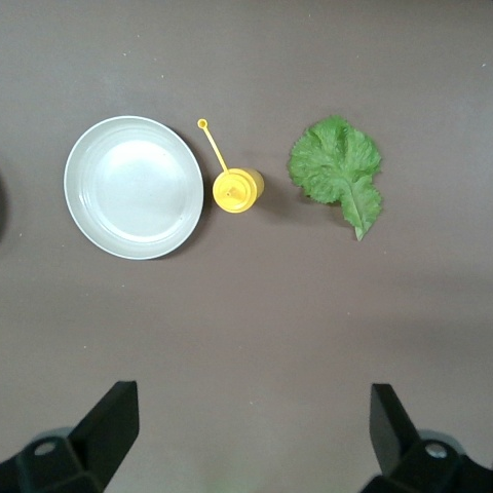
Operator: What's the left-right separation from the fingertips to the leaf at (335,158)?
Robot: right 8 cm
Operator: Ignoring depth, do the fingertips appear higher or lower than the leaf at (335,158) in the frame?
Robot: lower
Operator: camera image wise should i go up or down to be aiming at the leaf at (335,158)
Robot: up
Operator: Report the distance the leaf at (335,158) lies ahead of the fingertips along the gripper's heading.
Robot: approx. 39 cm
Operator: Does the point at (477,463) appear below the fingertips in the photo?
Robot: yes
